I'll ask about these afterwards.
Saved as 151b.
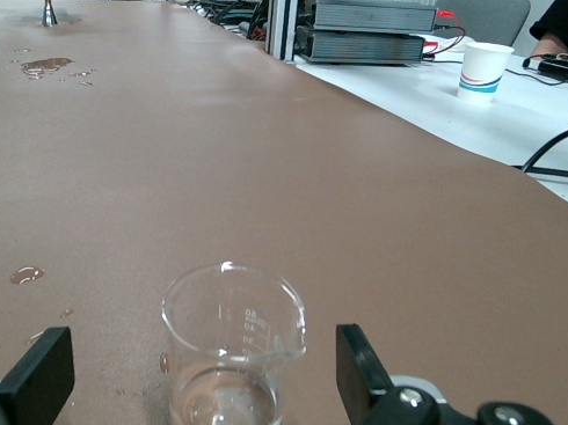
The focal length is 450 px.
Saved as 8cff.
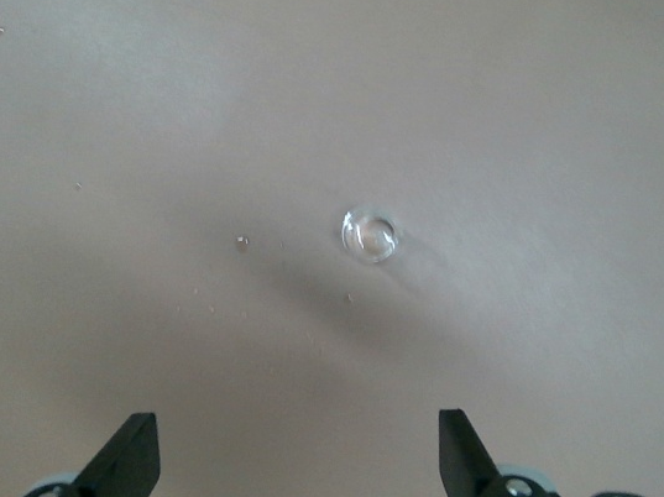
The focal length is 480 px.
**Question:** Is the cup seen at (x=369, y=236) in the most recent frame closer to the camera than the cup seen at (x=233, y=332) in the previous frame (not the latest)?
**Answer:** No.

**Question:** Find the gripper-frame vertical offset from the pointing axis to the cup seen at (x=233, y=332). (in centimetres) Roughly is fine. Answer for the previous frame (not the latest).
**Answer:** 3 centimetres down.

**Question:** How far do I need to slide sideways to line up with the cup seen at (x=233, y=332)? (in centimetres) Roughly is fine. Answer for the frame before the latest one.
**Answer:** 1 centimetre to the right.

